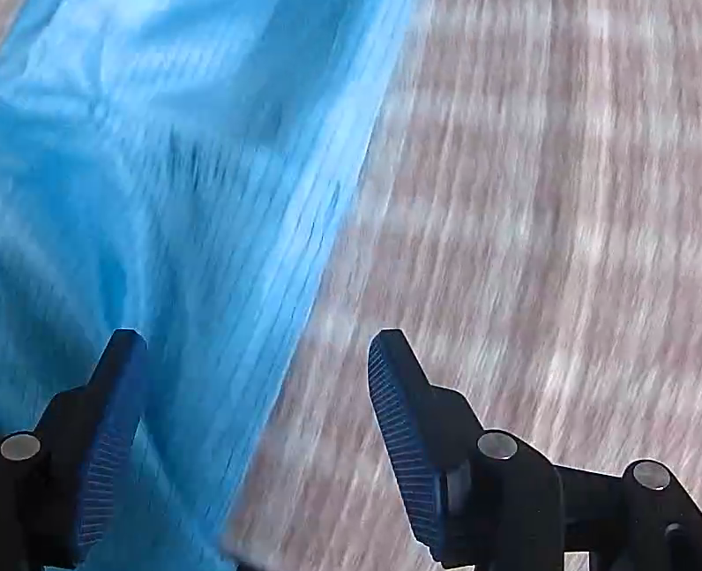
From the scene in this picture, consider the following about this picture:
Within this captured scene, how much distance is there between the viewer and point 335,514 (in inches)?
6.96

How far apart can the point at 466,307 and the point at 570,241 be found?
0.041 metres

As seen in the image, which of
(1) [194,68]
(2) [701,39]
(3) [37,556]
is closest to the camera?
(3) [37,556]

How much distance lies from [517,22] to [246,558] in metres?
0.231

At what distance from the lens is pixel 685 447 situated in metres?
0.140

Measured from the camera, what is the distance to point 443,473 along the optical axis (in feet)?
0.252

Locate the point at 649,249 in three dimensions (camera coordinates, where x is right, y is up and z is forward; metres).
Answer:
(0.098, 0.008, 0.159)

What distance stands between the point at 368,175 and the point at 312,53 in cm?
5.4

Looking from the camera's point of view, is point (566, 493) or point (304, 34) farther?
point (304, 34)

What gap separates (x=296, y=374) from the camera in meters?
0.195

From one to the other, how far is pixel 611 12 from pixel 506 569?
0.670 feet

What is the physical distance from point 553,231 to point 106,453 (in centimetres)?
15.0

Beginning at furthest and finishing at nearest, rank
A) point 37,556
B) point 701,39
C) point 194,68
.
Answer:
point 194,68
point 701,39
point 37,556

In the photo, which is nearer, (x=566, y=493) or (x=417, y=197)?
(x=566, y=493)

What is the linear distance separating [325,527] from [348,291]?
0.085 meters

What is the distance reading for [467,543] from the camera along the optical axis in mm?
70

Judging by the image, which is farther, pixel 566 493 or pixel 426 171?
pixel 426 171

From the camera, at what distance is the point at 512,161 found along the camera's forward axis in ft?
0.606

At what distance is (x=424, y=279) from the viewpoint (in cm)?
18.8

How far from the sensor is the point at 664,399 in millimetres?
146

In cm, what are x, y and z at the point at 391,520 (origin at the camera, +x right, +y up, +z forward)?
(1.6, -7.8, 16.9)

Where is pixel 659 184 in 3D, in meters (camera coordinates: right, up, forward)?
(0.107, 0.029, 0.163)

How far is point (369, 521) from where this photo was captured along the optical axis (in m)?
0.172
